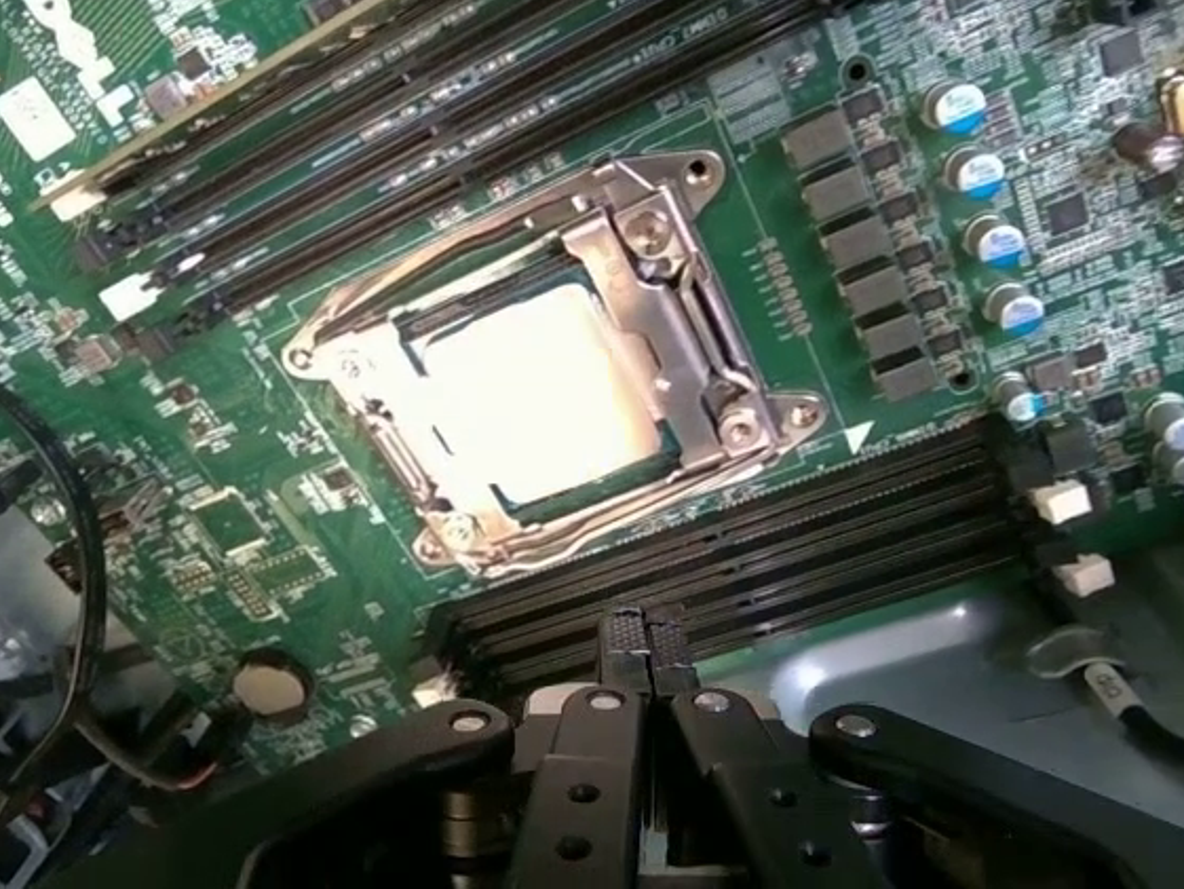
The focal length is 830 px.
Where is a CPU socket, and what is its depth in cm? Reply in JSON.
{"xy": [547, 372], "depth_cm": 17.2}
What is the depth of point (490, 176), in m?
0.160
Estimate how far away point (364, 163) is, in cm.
16.1
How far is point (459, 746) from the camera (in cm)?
9.6
